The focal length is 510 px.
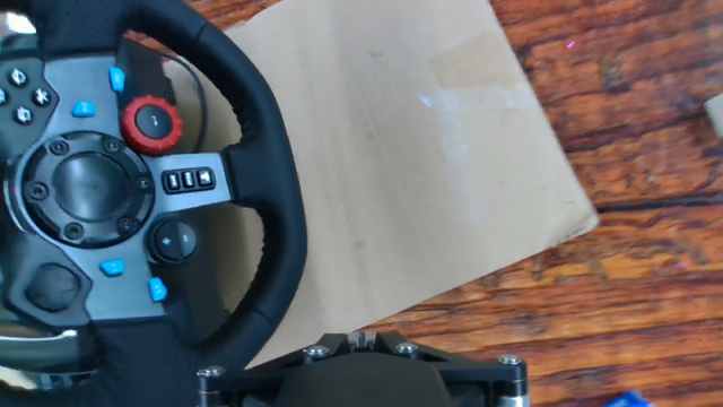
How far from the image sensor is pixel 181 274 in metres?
0.35

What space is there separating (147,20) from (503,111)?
0.911 feet

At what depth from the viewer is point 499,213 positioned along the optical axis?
426 millimetres

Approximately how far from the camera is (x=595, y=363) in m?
0.41

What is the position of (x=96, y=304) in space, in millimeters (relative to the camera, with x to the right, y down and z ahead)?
(-150, 52, 286)

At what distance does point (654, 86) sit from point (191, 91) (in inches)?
15.71

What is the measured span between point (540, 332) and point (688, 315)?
0.12 meters

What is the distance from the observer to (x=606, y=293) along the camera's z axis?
416mm

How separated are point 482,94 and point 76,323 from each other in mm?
339

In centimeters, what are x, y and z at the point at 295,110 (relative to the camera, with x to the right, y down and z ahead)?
(-6.3, -8.9, 45.5)

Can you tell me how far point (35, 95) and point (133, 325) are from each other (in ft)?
0.46

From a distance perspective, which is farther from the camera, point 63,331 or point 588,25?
point 588,25

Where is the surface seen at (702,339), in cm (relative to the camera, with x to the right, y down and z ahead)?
(26.6, 10.2, 40.4)

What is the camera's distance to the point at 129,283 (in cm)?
29.9

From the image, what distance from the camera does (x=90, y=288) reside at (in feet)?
0.94

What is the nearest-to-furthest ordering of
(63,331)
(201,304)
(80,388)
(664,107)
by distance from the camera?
(80,388) < (63,331) < (201,304) < (664,107)

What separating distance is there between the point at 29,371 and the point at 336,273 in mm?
228

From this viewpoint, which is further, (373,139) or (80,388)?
(373,139)

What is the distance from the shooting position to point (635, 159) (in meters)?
0.42

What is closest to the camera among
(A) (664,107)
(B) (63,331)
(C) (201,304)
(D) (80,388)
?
(D) (80,388)

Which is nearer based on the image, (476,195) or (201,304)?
(201,304)

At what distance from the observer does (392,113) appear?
44.2cm

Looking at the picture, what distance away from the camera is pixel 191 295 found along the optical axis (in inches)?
14.86
